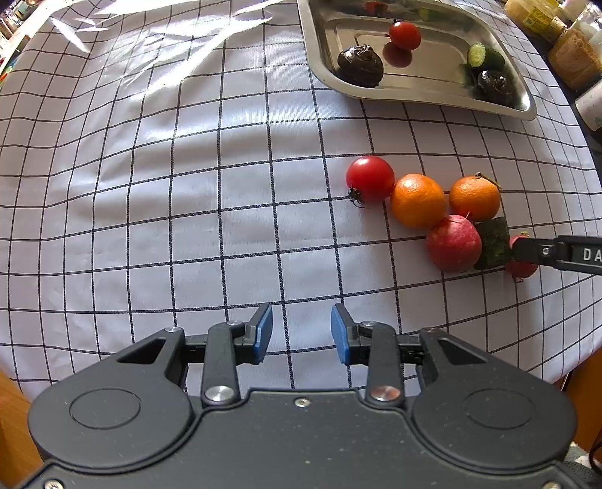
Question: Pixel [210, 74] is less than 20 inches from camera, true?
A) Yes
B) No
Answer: A)

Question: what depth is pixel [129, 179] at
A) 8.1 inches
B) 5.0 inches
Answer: A)

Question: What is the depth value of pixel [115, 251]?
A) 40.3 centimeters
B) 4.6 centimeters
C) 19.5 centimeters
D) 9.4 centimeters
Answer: C)

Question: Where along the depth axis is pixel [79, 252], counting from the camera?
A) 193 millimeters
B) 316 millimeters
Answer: A)

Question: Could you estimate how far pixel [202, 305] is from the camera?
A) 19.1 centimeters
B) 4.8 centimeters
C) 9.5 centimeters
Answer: A)

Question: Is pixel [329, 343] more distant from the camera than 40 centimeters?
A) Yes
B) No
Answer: B)

